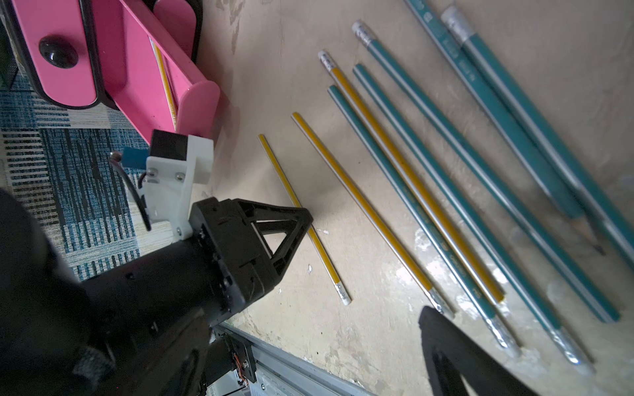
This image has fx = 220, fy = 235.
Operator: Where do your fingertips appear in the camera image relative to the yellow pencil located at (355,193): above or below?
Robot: Below
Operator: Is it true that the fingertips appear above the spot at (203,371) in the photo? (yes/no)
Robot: Yes
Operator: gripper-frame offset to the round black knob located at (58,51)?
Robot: Left: 296mm, up: 113mm, forward: 233mm
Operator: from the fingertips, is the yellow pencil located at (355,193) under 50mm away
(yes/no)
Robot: No
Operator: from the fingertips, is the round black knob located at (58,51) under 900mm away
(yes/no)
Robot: Yes
